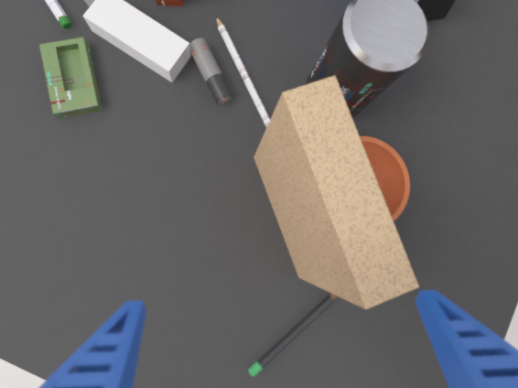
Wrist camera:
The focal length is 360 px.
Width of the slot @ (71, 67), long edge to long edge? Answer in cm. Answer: 2.1
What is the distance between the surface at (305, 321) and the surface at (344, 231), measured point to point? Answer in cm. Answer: 17.7
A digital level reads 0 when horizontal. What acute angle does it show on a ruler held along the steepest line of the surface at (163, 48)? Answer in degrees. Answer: 0
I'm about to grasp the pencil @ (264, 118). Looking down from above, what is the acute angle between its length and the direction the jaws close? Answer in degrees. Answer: 66
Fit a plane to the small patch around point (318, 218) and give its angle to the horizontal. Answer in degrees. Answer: 90
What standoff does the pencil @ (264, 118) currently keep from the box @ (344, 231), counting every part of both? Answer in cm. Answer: 0.5
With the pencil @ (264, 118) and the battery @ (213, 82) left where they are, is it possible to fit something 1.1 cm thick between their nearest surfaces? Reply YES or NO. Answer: YES.
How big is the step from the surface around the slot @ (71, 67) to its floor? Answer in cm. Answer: 0.9
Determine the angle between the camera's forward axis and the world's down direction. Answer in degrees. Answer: 10
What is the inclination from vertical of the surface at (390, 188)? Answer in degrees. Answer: 39
